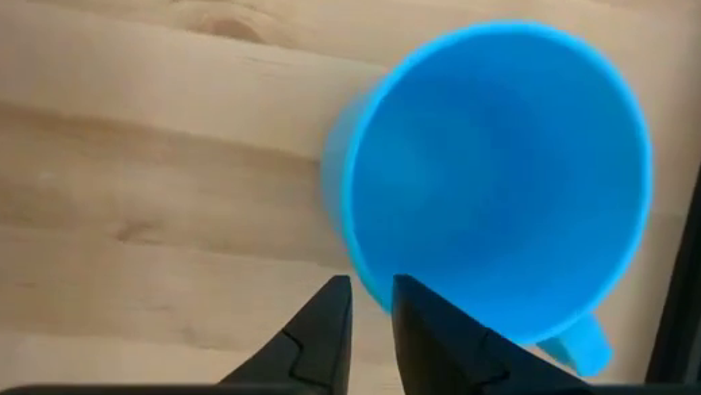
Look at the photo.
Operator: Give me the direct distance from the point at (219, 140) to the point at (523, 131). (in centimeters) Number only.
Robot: 12.3
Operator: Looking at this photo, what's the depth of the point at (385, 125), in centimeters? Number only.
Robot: 19.2
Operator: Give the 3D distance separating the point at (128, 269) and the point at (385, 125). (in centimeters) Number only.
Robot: 12.9
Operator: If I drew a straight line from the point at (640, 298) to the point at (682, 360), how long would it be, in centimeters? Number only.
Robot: 3.8
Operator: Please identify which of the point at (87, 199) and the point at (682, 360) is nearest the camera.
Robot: point at (87, 199)
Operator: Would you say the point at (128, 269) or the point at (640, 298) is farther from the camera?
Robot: point at (640, 298)
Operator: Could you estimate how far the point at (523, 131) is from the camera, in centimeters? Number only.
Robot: 16.8
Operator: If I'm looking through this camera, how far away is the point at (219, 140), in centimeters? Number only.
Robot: 18.8
